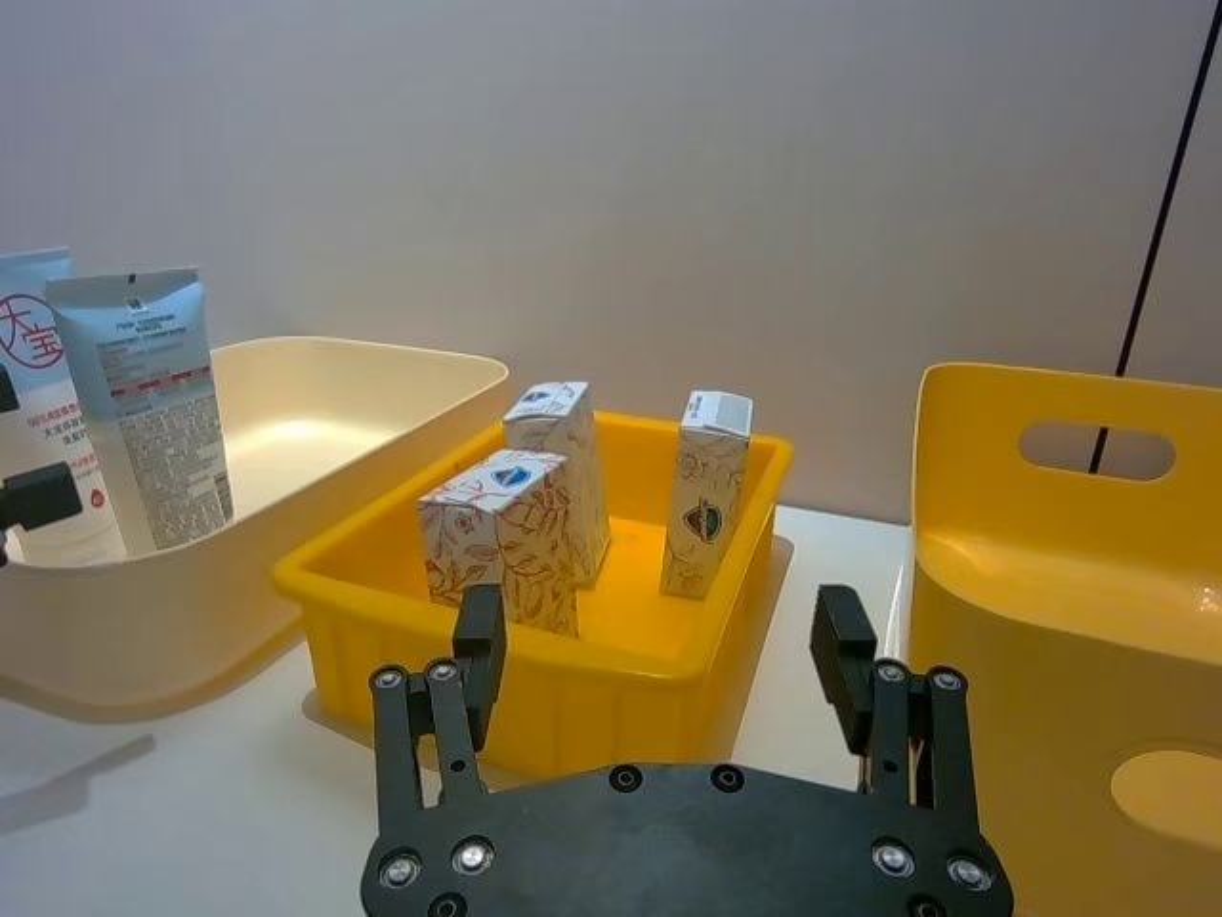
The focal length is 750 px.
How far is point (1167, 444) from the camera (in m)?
0.43
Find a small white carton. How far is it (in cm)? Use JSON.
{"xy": [715, 428], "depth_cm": 37.1}
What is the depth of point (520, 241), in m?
0.54
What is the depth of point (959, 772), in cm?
13.0
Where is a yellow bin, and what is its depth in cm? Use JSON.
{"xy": [1066, 587], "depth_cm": 43.7}
